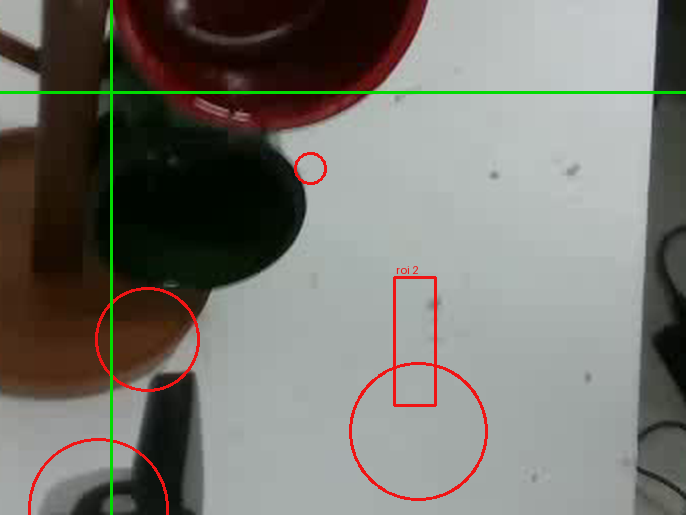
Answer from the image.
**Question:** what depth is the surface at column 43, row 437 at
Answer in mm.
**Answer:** Estimated at 518 mm.

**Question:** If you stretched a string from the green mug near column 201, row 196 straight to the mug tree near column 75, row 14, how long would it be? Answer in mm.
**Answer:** Just about 123 mm.

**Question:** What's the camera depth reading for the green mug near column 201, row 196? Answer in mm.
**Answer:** Estimated at 524 mm.

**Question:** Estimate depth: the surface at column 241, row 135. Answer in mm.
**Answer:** The depth is 453 mm.

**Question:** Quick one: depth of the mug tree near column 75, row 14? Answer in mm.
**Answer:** Its depth is about 420 mm.

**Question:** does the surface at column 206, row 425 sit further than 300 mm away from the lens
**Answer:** Yes

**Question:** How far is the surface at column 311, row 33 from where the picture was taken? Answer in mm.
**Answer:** 435 mm.

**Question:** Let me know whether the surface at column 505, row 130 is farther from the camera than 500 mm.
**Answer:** Yes

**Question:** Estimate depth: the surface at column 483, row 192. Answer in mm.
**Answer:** 661 mm or so.

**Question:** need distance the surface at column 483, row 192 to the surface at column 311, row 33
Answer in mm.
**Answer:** Approximately 247 mm.

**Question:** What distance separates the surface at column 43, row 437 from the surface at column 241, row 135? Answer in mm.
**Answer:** ~166 mm

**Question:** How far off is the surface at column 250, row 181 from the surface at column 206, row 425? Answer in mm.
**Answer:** I get 116 mm.

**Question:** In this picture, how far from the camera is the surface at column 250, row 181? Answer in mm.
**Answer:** That's 497 mm.

